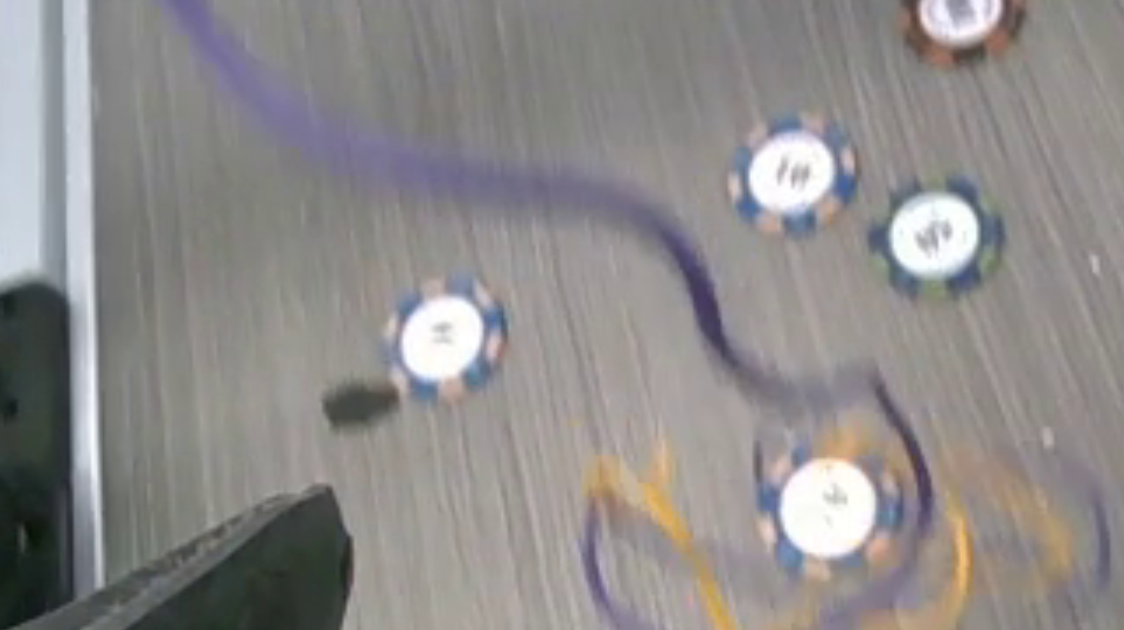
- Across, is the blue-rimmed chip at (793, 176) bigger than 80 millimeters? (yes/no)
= no
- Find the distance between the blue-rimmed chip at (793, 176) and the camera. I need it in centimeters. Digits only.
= 47.3
